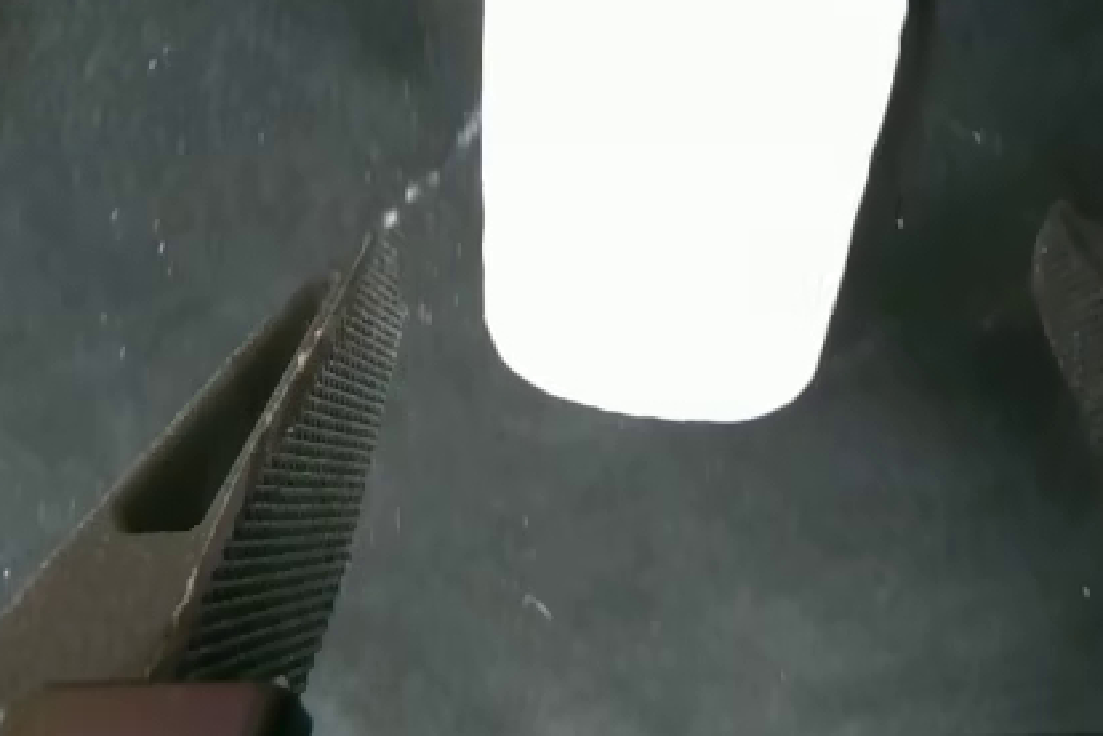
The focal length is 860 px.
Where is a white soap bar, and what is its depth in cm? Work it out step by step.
Pixel: (696, 14)
Edges: (482, 132), (863, 180)
Apparent size = √((863 - 482)² + (180 - 132)²) = 384 px
Actual size ≈ 5.8 cm
Depth = focal length × actual size / apparent size = 860 × 5.8 / 384 = 13.0 cm
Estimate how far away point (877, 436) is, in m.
0.185
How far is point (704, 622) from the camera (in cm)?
22.0
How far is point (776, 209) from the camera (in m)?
0.133
